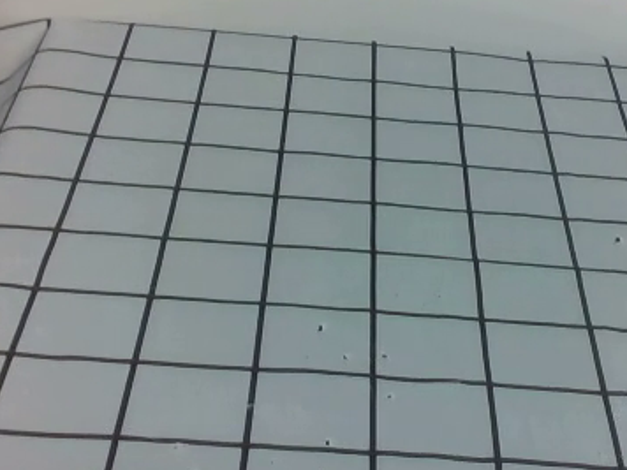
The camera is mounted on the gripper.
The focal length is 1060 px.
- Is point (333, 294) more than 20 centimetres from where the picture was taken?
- Yes.
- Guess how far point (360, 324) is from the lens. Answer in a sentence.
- It's 45.7 centimetres away.
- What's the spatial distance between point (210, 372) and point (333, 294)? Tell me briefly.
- About 7.1 centimetres apart.
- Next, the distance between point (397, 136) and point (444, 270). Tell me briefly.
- ~11.4 centimetres
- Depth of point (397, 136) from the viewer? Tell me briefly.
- Around 57.9 centimetres.
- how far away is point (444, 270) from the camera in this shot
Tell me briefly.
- Looks like 49.0 centimetres.
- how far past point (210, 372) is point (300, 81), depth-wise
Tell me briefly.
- Around 18.6 centimetres deeper.
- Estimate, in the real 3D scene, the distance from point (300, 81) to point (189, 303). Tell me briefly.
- About 20.0 centimetres apart.
